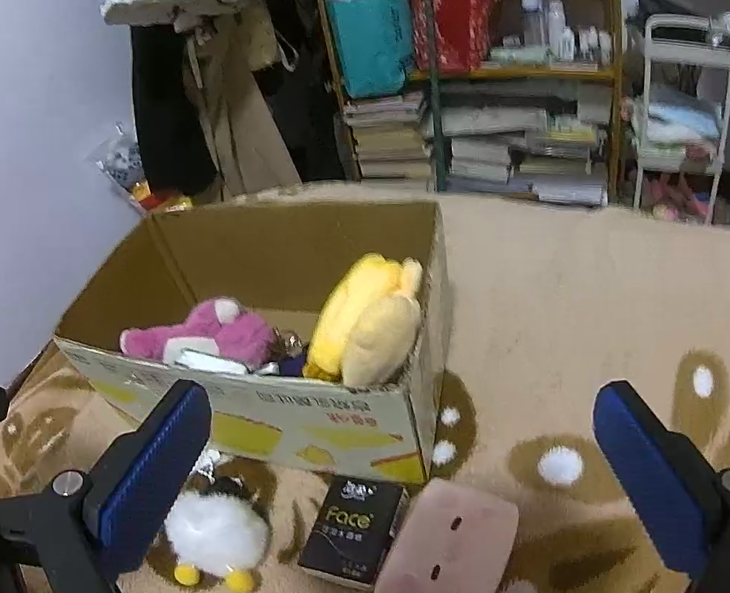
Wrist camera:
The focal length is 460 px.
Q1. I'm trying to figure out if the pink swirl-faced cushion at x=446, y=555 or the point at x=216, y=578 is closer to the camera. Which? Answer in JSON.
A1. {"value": "pink swirl-faced cushion at x=446, y=555"}

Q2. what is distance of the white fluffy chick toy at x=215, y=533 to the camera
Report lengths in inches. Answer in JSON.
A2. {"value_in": 9.0}

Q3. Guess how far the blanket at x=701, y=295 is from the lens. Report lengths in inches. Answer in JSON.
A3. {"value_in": 12.6}

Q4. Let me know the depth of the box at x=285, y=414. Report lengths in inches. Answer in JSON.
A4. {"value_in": 9.0}

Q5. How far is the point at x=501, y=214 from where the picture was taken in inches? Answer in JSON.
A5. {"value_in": 18.9}

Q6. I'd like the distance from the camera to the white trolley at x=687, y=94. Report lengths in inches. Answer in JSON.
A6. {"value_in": 31.0}

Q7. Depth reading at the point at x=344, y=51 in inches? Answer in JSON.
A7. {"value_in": 37.2}

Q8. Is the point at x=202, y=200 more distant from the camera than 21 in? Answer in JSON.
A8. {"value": true}

